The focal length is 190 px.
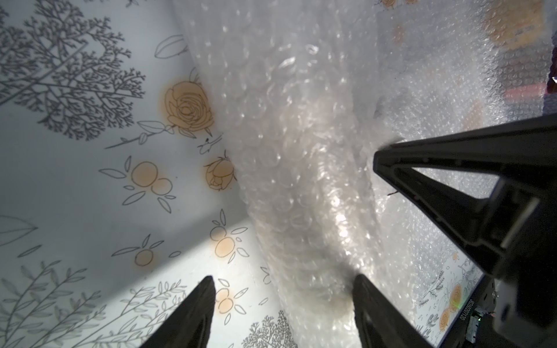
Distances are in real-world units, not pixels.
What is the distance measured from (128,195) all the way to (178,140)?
36 mm

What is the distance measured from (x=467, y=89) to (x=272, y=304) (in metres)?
0.364

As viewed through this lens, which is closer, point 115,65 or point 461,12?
point 115,65

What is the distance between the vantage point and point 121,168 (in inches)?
3.88

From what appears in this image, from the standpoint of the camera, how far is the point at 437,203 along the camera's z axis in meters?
0.120

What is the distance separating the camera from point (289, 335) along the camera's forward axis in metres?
0.154

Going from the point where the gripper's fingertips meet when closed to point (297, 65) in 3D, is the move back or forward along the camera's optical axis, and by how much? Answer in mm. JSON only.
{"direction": "back", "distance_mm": 23}

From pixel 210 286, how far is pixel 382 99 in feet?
0.667

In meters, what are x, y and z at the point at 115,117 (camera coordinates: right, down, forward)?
(-0.081, -0.026, 0.096)

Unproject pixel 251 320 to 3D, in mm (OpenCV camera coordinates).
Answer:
(-20, 97, 137)

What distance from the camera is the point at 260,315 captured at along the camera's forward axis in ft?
0.461

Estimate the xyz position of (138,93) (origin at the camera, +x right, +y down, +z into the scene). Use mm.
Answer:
(-73, -38, 100)

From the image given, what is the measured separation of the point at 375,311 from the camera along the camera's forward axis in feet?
0.239

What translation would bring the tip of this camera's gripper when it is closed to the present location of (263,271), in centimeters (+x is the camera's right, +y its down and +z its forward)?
(-1.2, 1.6, 4.4)

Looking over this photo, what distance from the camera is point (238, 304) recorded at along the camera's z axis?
0.432 ft

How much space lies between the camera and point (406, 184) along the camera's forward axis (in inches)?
4.95

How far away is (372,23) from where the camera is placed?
7.05 inches

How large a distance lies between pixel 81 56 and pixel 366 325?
0.552 feet

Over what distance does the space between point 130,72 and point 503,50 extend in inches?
18.03

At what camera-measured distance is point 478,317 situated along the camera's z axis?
1.088 feet

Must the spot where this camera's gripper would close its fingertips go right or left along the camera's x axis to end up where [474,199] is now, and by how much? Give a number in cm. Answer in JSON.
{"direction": "right", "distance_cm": 11.2}

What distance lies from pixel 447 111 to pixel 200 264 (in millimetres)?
324

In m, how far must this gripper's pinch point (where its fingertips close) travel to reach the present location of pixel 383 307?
0.045

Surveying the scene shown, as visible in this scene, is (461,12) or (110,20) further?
(461,12)
